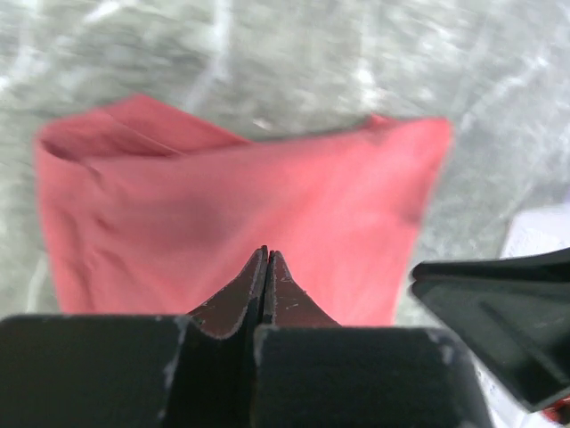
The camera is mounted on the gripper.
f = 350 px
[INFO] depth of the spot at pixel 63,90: 155 mm
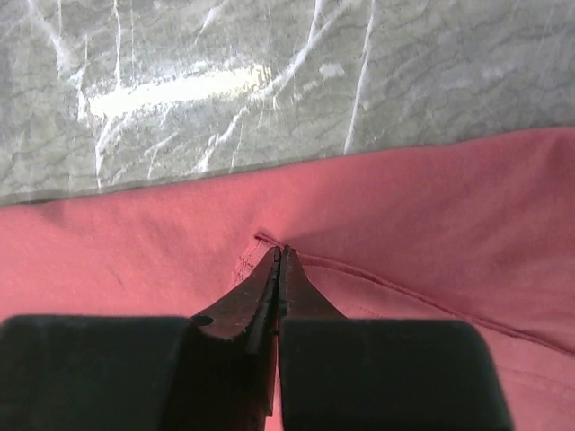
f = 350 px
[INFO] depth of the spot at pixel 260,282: 104 mm
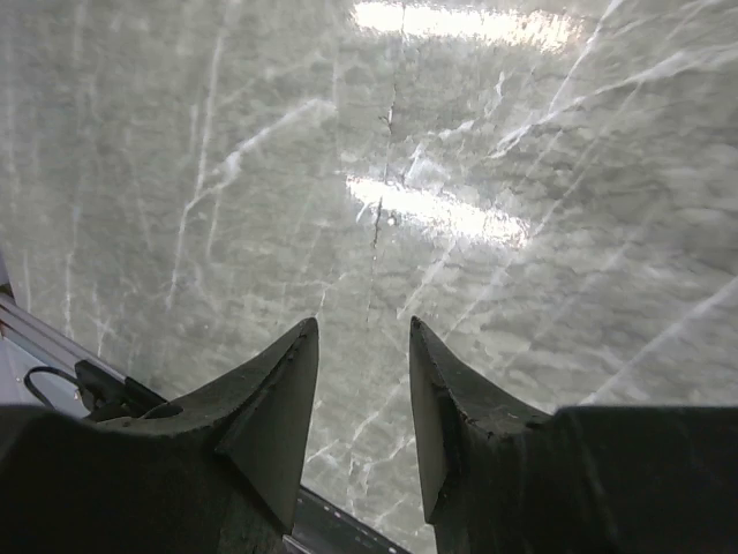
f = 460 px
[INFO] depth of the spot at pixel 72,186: 408 mm
